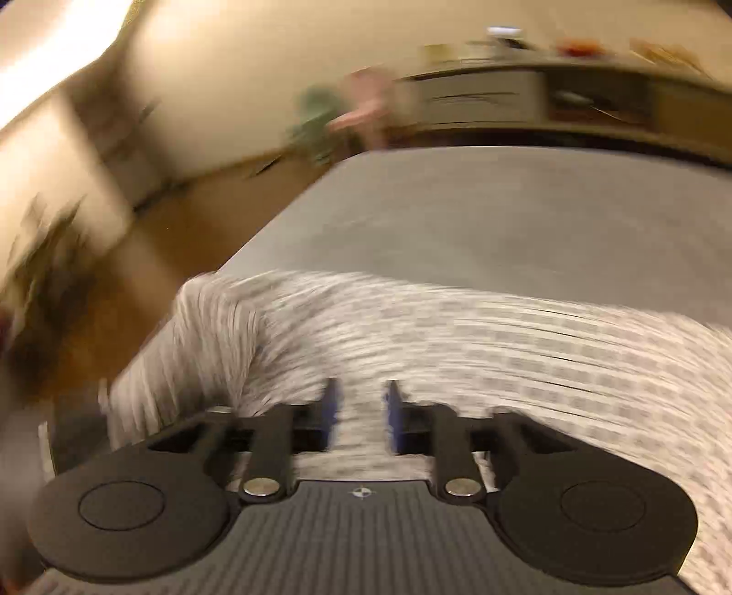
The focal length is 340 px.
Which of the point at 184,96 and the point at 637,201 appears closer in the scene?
the point at 637,201

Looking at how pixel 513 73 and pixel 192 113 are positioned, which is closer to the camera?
pixel 513 73

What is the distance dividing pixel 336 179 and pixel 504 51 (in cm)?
121.1

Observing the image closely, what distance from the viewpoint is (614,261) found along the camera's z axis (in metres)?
0.274

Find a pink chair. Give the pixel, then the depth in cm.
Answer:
[371,105], 181.7 cm

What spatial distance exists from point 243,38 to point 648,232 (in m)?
2.835

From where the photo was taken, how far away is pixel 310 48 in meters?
1.761

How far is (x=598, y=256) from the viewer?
286mm

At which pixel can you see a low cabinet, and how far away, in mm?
(481, 96), 1244 mm

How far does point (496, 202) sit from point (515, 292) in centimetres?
16.9

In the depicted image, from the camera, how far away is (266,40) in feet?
5.948

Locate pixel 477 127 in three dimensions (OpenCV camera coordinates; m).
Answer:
(0.521, -0.863, 1.376)

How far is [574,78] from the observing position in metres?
1.047

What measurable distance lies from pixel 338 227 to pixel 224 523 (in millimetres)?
491

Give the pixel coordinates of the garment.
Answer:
(458,330)

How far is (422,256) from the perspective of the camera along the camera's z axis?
0.387m

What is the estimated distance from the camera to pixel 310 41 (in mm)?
1715

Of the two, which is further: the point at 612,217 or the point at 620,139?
the point at 620,139

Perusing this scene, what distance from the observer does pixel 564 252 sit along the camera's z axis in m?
0.308

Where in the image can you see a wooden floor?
(183, 238)

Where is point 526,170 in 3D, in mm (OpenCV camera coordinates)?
(237, -207, 435)

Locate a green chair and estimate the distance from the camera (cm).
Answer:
(316, 119), 198.6 cm
